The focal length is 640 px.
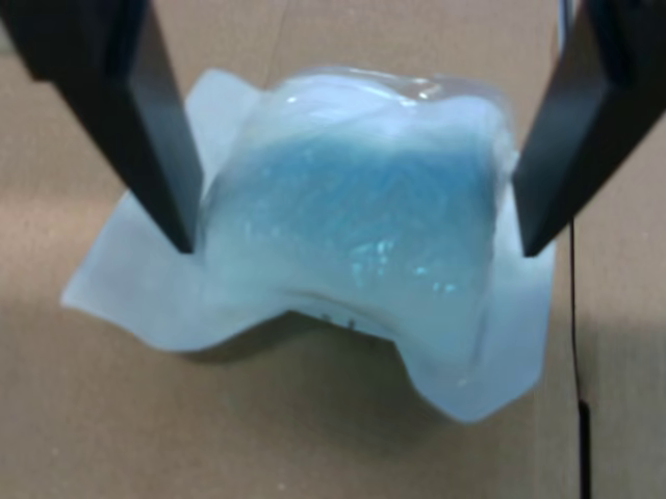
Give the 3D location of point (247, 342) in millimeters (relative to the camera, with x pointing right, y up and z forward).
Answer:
(-18, -19, 128)

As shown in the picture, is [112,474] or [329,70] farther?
[329,70]

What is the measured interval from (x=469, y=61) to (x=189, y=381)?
0.347 feet

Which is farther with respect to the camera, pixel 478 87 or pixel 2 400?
pixel 478 87

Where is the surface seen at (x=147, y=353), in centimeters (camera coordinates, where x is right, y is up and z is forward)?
(-3.6, -2.0, 12.4)

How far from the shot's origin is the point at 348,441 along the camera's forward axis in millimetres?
119

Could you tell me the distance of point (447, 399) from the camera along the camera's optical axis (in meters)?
0.125

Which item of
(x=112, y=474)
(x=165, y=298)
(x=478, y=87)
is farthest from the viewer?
(x=478, y=87)

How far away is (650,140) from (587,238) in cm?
3.5

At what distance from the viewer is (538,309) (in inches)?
5.34

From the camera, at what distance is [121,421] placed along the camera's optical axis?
0.387 ft

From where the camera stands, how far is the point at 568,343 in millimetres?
130

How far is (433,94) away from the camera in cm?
15.9

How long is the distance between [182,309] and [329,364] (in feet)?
0.112

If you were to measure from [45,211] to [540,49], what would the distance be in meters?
0.128

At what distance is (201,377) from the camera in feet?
0.403

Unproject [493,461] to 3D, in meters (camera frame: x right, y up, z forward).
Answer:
(0.029, -0.039, 0.118)

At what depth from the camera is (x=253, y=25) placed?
169mm

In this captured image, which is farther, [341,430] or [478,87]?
[478,87]

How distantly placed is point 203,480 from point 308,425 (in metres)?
0.021

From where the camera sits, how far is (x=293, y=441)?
0.387 ft

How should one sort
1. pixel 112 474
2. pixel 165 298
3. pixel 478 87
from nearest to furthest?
1. pixel 112 474
2. pixel 165 298
3. pixel 478 87

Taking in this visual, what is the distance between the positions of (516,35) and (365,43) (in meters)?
0.040
